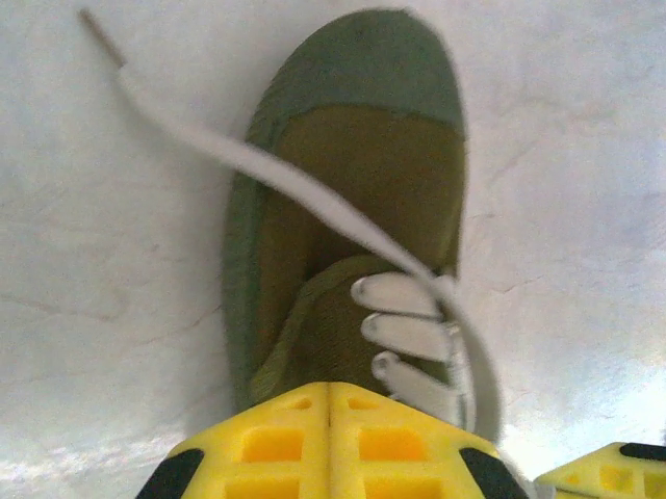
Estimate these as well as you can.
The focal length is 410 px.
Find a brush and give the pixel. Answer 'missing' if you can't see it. missing
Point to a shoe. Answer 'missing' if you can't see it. column 354, row 187
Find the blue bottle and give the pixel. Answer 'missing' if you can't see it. missing
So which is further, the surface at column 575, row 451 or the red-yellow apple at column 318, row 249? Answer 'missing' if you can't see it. missing
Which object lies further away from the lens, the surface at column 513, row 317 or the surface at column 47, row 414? The surface at column 513, row 317, it's more distant.
